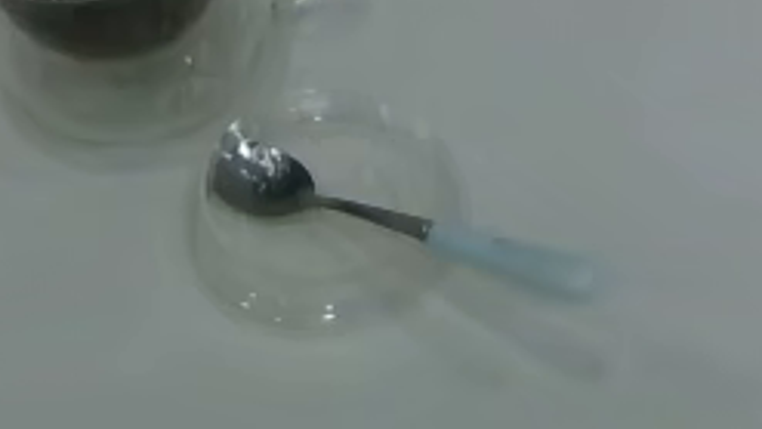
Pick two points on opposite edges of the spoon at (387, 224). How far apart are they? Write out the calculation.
Real span: about 12.5 cm
Opposite edges: (217, 160), (581, 298)
Span in pixels = sqrt((581 - 217)^2 + (298 - 160)^2) = 389 px
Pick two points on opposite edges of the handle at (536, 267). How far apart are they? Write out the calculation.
Real span: about 5.3 cm
Opposite edges: (426, 240), (596, 283)
Span in pixels = sqrt((596 - 426)^2 + (283 - 240)^2) = 175 px
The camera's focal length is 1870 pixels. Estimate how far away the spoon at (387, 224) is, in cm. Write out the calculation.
Depth = focal length * real span / span in pixels = 1870 * 12.5 / 389 = 60.1 cm
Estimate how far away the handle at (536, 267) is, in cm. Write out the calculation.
Depth = focal length * real span / span in pixels = 1870 * 5.3 / 175 = 56.6 cm
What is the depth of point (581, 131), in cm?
59.0
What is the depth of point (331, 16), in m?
0.627
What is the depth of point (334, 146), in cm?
59.8
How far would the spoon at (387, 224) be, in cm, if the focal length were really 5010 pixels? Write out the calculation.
Depth = focal length * real span / span in pixels = 5010 * 12.5 / 389 = 161.0 cm
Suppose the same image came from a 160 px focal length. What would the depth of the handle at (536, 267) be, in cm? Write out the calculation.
Depth = focal length * real span / span in pixels = 160 * 5.3 / 175 = 4.8 cm
